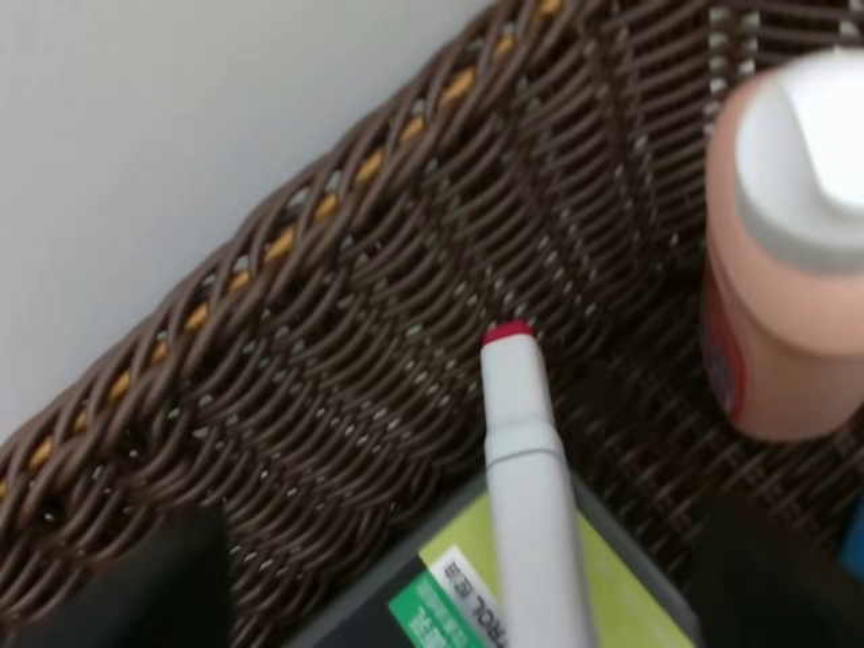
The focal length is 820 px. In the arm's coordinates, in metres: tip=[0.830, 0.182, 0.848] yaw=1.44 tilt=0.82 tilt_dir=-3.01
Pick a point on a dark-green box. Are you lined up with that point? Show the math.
Dark-green box: at (466, 594)
Going straight down, the gripper lands at: (495, 547)
Offset right in the image ≈ -0.013 m
Offset up in the image ≈ -0.005 m
Image right, in the arm's axes = (cos(yaw), sin(yaw)) = (cos(1.44), sin(1.44)) = (0.130, 0.991)
Image up, in the arm's axes = (-sin(yaw), cos(yaw)) = (-0.991, 0.130)
Move = offset right × image right + offset up × image up = -0.013 × (0.130, 0.991) + (-0.005) × (-0.991, 0.130) = (0.003, -0.014) m
Target = tip + move = (0.830, 0.182) + (0.003, -0.014) = (0.833, 0.168) m
Distance to move = √(0.003² + (-0.014)²) = 0.014 m
Lined up (within 0.02 m)? 0.014 < 0.02, so yes
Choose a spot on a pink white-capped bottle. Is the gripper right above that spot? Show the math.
Pink white-capped bottle: at (783, 245)
Going straight down, the gripper lands at: (495, 547)
Offset right in the image ≈ 0.049 m
Offset up in the image ≈ 0.035 m
Image right, in the arm's axes = (cos(yaw), sin(yaw)) = (cos(1.44), sin(1.44)) = (0.130, 0.991)
Image up, in the arm's axes = (-sin(yaw), cos(yaw)) = (-0.991, 0.130)
Move = offset right × image right + offset up × image up = 0.049 × (0.130, 0.991) + 0.035 × (-0.991, 0.130) = (-0.028, 0.053) m
Target = tip + move = (0.830, 0.182) + (-0.028, 0.053) = (0.802, 0.235) m
Distance to move = √((-0.028)² + 0.053²) = 0.060 m
Lined up (within 0.02 m)? 0.060 ≥ 0.02, so no
